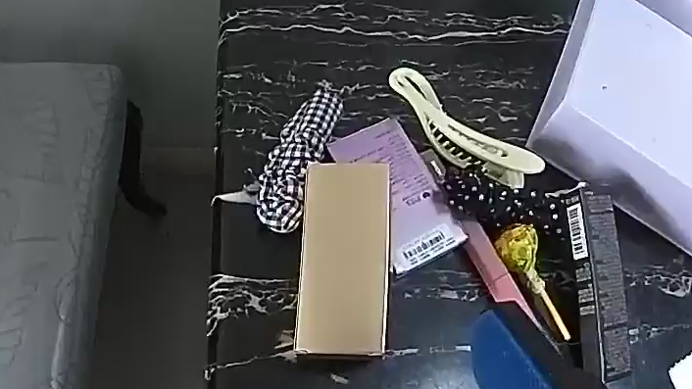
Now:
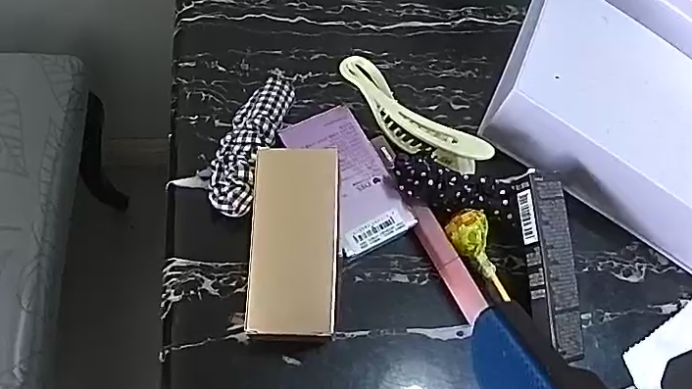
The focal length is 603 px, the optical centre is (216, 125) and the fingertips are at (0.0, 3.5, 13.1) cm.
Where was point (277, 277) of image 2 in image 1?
[327, 295]
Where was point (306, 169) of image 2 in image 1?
[357, 184]
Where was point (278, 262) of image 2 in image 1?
[328, 279]
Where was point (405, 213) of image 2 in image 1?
[454, 228]
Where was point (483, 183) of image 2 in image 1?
[533, 197]
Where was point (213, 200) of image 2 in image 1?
[261, 215]
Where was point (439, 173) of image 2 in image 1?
[489, 188]
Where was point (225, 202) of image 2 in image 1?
[274, 218]
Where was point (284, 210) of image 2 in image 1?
[335, 226]
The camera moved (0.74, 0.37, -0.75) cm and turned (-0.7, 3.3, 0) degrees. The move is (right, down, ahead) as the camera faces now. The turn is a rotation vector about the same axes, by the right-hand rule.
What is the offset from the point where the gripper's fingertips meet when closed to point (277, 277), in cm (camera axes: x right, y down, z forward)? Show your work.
In image 1: (327, 295)
Lens distortion: too large to triangulate
Estimated depth: about 29.3 cm
Right of the camera: about 3.0 cm
Down from the camera: about 7.6 cm
From the fingertips = (right, down, depth) - fingertips = (3.0, 7.6, 29.3) - (0.0, 3.5, 13.1) = (3.0, 4.1, 16.2) cm
Would closing now pinch that exact spot? no
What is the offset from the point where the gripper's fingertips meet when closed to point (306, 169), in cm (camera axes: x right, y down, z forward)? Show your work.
In image 1: (357, 184)
Lens distortion: too large to triangulate
Estimated depth: about 31.4 cm
Right of the camera = (x - centre x) * depth / focal length = (306 - 216) * 31.4 / 603 = 4.7 cm
Down from the camera = (y - centre y) * depth / focal length = (169 - 125) * 31.4 / 603 = 2.3 cm
From the fingertips = (right, down, depth) - fingertips = (4.7, 2.3, 31.4) - (0.0, 3.5, 13.1) = (4.7, -1.2, 18.3) cm
Would closing now pinch that exact spot? no
